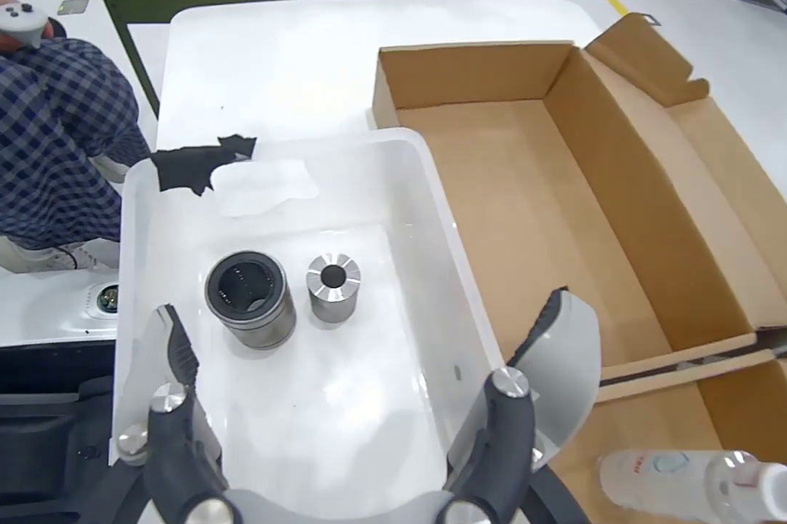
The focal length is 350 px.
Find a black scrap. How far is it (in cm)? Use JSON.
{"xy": [203, 164], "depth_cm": 22.5}
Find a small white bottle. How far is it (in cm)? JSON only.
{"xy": [693, 473], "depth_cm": 16.8}
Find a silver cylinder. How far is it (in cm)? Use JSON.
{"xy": [333, 286], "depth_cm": 24.2}
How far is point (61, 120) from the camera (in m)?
0.493
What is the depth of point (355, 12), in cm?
44.6
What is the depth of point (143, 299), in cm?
19.7
